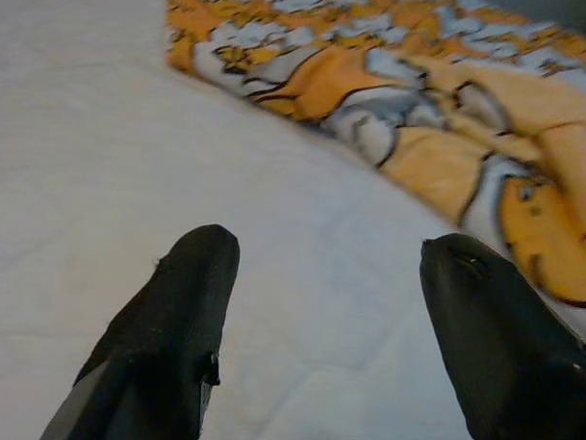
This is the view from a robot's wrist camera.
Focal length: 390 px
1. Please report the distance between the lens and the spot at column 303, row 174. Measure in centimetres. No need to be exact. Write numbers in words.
forty-three centimetres
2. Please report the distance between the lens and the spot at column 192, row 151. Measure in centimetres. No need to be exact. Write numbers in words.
forty-five centimetres
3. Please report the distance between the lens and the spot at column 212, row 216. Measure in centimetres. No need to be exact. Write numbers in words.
thirty-eight centimetres
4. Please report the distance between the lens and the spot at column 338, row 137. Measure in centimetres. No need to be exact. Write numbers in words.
forty-seven centimetres
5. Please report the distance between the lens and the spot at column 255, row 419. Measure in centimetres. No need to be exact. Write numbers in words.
twenty-six centimetres
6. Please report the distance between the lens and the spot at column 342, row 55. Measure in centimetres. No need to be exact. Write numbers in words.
forty-eight centimetres
